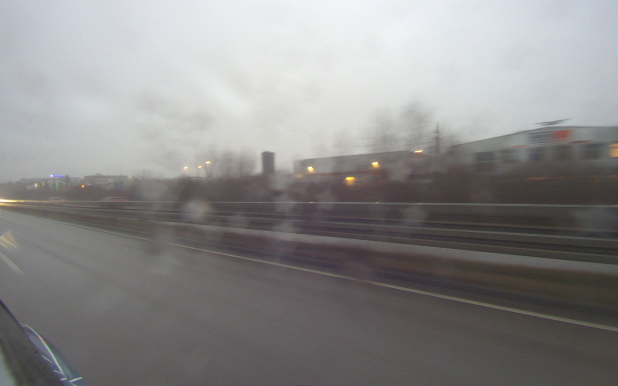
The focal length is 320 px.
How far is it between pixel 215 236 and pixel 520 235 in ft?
28.0

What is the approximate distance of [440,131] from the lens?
24.1m

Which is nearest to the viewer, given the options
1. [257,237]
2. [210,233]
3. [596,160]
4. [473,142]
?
[257,237]

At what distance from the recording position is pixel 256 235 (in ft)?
35.6

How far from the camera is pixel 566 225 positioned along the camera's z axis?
4.90 m

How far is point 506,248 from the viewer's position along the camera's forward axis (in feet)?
15.9

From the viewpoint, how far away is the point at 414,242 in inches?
228

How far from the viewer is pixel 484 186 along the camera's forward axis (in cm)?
1815

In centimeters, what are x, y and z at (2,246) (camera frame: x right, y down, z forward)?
(-941, 166, 1002)

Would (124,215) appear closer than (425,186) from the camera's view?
Yes

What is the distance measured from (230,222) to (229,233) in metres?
1.28

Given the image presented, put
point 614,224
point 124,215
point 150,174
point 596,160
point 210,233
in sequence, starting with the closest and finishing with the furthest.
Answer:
point 614,224 → point 210,233 → point 124,215 → point 596,160 → point 150,174

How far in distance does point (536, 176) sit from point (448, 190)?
15.1 feet

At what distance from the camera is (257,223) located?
8.69m

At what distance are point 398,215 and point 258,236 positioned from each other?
17.4ft

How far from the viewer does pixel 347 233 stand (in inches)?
263

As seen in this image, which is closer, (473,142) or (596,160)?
(596,160)

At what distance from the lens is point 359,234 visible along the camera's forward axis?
6.51m

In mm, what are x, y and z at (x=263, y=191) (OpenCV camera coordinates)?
(-3769, -28, 29438)

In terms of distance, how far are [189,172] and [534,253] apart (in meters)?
39.7

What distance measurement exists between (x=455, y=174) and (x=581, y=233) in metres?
17.7

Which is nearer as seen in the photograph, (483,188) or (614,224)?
(614,224)

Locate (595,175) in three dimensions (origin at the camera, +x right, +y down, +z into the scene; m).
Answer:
(14.37, -0.78, 15.82)
